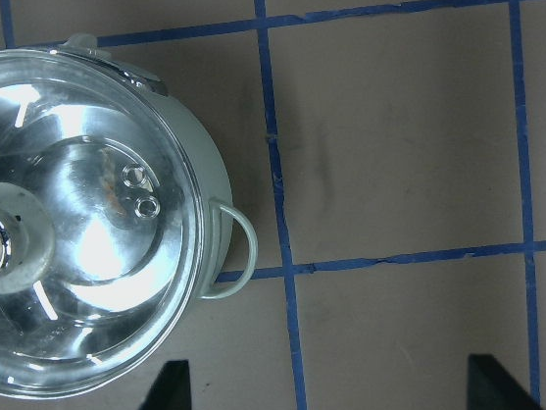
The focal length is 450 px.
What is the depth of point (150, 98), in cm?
31.6
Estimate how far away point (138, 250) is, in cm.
40.2
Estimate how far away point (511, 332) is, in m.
0.450
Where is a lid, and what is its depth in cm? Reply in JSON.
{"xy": [75, 222], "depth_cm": 40.3}
